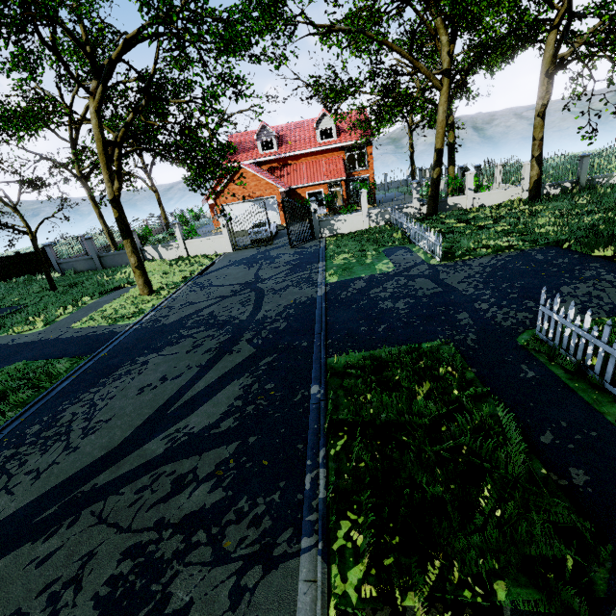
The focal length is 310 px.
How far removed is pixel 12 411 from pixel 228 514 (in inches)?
259

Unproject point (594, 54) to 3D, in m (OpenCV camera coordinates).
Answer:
(12.42, -11.00, 13.36)

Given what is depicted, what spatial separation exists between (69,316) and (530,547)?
16217 mm

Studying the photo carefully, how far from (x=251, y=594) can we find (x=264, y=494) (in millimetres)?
1121

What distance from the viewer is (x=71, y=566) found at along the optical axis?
3.82 metres

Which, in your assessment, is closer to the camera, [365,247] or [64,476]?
[64,476]

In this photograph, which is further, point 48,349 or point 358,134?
point 358,134

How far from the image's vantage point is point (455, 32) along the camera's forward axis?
68.8 ft

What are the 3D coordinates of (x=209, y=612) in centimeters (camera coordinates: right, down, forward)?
(-102, 315, 318)

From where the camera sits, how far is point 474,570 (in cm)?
307

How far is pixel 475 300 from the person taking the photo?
27.5ft

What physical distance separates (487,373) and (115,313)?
43.7ft

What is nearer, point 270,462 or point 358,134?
point 270,462

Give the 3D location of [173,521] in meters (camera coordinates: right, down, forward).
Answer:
(-1.81, 2.87, 4.15)

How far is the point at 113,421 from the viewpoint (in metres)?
6.34

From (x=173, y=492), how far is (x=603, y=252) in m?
12.8

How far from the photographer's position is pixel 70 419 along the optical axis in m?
6.64

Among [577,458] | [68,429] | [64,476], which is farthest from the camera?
[68,429]

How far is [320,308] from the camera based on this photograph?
32.8 feet

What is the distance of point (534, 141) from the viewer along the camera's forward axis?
54.1 feet

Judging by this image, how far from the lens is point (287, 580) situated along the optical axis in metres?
3.34

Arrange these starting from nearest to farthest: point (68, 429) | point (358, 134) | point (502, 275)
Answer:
point (68, 429)
point (502, 275)
point (358, 134)

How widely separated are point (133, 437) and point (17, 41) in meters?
12.5
